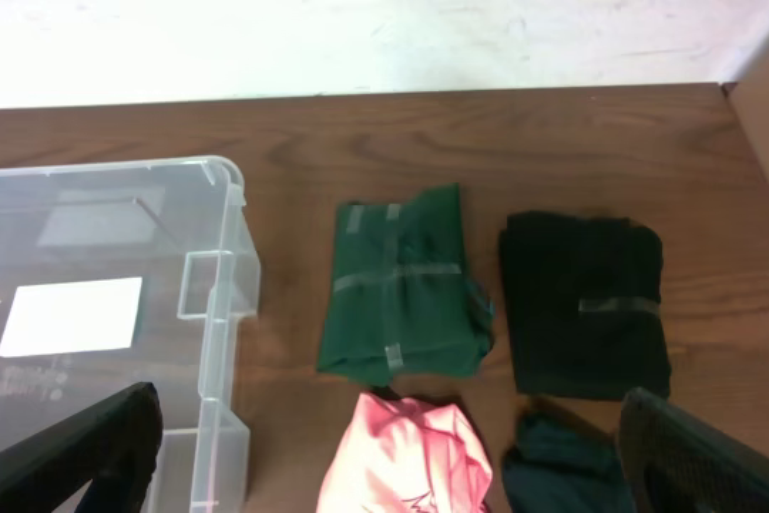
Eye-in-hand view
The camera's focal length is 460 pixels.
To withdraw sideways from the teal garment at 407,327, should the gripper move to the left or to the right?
Left.

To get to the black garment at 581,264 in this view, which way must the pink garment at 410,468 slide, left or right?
Right.

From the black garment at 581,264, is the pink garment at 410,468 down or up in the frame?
Down.

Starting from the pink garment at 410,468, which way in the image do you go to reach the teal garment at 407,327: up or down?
Up.

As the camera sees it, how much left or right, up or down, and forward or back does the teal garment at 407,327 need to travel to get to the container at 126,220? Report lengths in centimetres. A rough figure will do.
26 centimetres to the left, 9 centimetres up, 3 centimetres forward.

